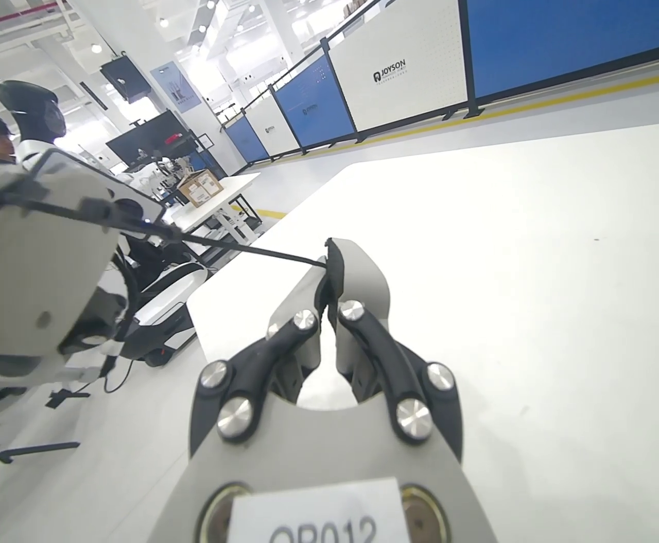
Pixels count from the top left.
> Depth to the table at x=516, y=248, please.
25.0cm
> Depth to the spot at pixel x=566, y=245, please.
22.9cm
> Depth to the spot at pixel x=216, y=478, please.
5.0cm
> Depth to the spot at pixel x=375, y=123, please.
233.5cm
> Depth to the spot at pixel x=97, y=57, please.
303.0cm
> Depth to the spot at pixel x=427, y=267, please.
28.9cm
